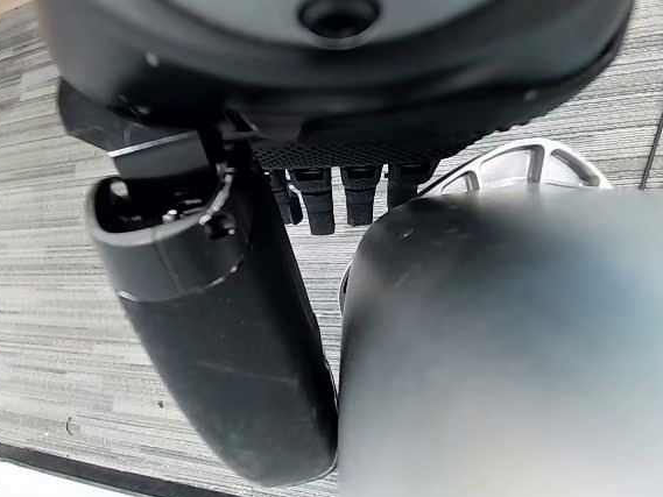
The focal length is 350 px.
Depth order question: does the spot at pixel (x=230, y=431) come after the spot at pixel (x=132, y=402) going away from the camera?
nope

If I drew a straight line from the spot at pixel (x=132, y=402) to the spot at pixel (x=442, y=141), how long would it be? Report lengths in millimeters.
745 mm

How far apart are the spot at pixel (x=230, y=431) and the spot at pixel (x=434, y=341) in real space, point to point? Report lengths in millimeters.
49 mm

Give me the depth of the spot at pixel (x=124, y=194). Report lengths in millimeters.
61 mm

